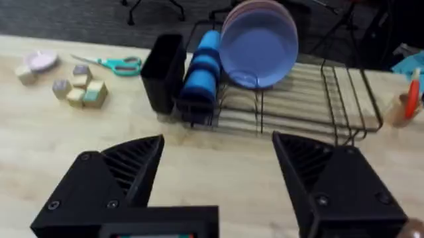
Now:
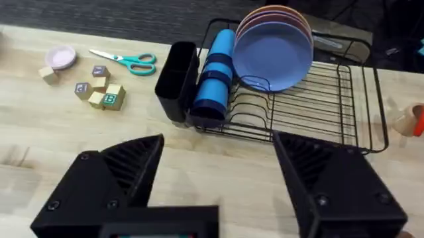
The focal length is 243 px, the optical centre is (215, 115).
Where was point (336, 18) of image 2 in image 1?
[313, 48]
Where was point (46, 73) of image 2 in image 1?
[21, 71]
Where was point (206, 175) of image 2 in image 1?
[195, 170]
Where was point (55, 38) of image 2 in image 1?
[35, 44]
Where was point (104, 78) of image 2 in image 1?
[85, 76]
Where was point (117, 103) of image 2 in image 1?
[98, 100]
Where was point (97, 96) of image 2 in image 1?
[76, 92]
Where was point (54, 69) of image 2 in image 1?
[32, 70]
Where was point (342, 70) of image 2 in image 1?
[326, 69]
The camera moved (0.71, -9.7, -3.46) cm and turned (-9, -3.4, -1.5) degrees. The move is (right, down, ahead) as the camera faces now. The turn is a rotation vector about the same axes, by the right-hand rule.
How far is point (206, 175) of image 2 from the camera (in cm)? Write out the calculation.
Same point in image 1: (195, 170)
Lens distortion: small
Without the rotation = (195, 170) rotated by (9, 3.4, 1.5) degrees = (209, 130)
Shift in y = 130 - 175 = -45 px
Pixels from centre = 130 - 115 = 15 px
Depth = (focal length * move down - pixels from centre * move ahead) / shift = (243 * (-9.7) - 15 * (-3.46)) / (-45) = (-2357.1 - (-51.9)) / (-45) = -2305.2 / (-45) = 51.2 cm
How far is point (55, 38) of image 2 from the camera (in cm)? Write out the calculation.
Same point in image 1: (35, 44)
Lens distortion: small
Without the rotation = (35, 44) rotated by (9, 3.4, 1.5) degrees = (49, 0)
Shift in y = 0 - 38 = -38 px
Pixels from centre = 0 - 115 = -115 px
Depth = (focal length * move down - pixels from centre * move ahead) / shift = (243 * (-9.7) - (-115) * (-3.46)) / (-38) = (-2357.1 - 397.9) / (-38) = -2755 / (-38) = 72.5 cm
